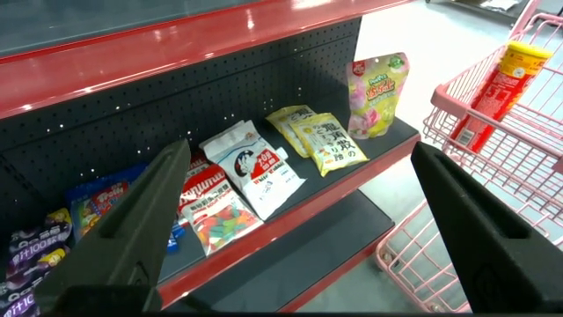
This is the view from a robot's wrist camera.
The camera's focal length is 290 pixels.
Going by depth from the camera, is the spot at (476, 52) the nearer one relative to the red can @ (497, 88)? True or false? False.
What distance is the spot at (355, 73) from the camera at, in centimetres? 66.5 centimetres.
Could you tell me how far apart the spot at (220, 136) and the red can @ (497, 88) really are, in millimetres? 561 millimetres.
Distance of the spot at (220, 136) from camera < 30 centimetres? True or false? False.
